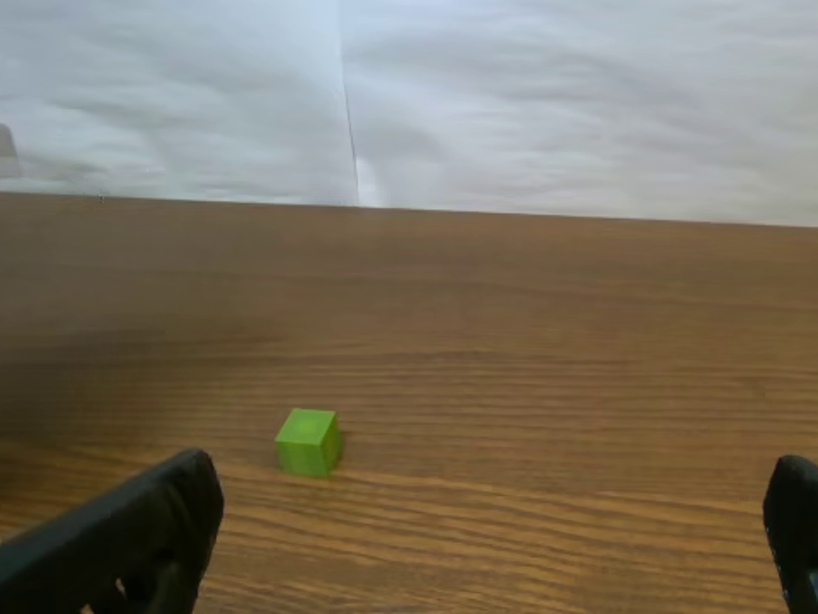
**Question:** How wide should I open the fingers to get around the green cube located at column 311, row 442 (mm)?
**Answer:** 36 mm

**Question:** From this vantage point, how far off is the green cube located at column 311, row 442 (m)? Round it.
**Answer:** 0.30 m

